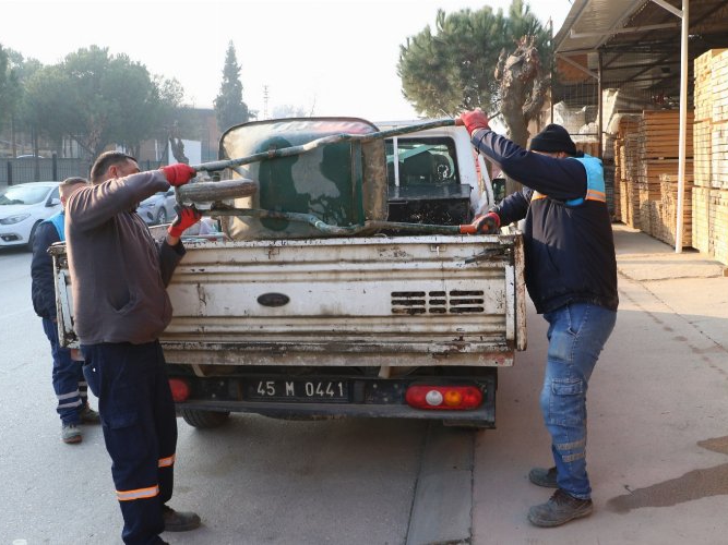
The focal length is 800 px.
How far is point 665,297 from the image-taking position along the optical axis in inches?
358

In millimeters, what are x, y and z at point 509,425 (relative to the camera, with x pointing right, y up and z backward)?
(950, -1004, -5253)

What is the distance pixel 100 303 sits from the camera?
3558 millimetres

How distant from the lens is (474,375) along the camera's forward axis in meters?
4.26

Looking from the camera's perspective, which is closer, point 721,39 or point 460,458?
point 460,458

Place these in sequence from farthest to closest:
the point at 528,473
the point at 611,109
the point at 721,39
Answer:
1. the point at 611,109
2. the point at 721,39
3. the point at 528,473

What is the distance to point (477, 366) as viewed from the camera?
13.9ft

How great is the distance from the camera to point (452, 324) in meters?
4.01

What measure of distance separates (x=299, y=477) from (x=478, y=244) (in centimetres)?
182

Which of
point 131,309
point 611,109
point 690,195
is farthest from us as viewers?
point 611,109

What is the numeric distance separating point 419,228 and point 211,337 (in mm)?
1340

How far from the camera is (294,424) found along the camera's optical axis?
564 centimetres

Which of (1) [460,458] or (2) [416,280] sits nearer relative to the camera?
(2) [416,280]

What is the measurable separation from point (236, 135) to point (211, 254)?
3.67 feet

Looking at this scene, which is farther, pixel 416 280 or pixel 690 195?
pixel 690 195

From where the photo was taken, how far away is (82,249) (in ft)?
11.7

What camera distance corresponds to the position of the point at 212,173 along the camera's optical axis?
4350 mm

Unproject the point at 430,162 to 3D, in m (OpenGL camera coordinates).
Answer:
(0.61, 1.00, -7.30)

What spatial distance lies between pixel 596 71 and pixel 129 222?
21837mm

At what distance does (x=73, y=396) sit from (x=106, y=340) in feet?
7.21

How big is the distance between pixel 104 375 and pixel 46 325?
88.4 inches

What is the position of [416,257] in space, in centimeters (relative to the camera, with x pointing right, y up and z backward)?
(26, 7, -394)

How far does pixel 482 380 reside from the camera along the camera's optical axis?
4.19 m
